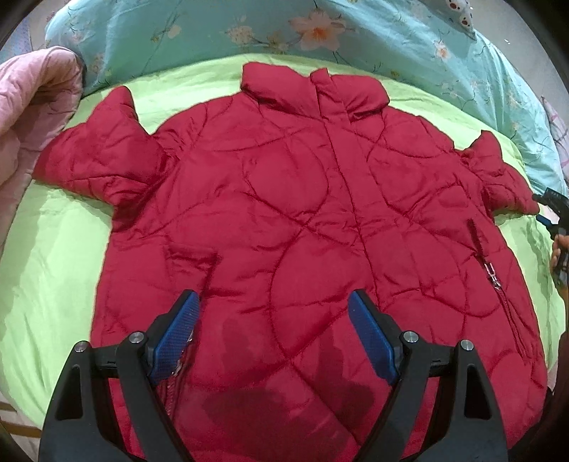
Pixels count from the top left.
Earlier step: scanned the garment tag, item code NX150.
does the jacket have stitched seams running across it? yes, it does
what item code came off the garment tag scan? NX150
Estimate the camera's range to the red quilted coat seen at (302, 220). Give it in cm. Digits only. 18.8
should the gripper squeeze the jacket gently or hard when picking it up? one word gently
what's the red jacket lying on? a pale green sheet
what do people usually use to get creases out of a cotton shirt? an iron
